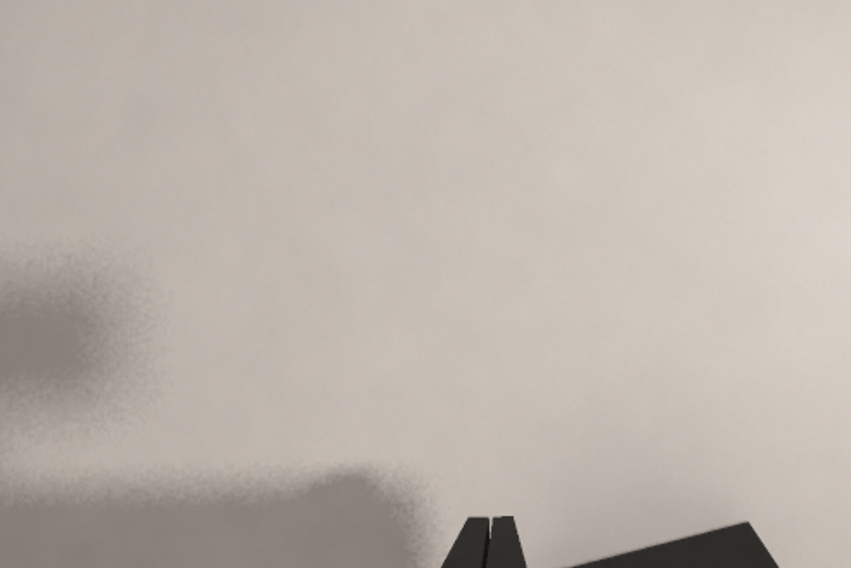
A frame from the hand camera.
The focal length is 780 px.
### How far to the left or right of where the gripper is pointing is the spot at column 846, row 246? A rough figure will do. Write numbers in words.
Right: one hundred millimetres.

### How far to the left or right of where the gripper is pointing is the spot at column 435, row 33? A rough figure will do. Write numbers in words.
Left: twenty-one millimetres.

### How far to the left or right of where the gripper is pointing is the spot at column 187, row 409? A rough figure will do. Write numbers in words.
Left: ninety-eight millimetres.

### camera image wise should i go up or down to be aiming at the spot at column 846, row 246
Up.

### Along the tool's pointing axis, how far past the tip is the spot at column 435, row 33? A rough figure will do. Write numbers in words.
Ninety-two millimetres.

